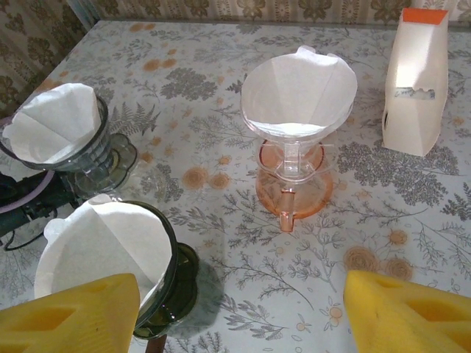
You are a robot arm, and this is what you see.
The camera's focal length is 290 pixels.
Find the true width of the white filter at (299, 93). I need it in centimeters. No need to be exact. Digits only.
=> 10
